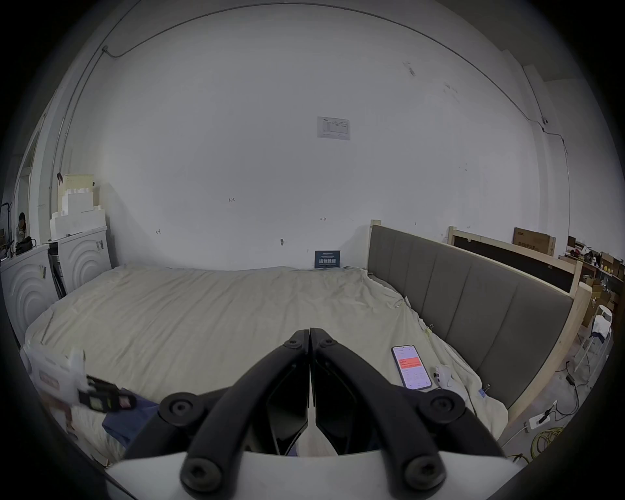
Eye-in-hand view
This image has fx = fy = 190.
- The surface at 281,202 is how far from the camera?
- 1.151 metres
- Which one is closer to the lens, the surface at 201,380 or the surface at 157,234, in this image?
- The surface at 201,380
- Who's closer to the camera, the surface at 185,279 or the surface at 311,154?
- The surface at 185,279
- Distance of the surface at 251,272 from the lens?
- 1.103 metres
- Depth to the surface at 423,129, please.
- 1.118 metres
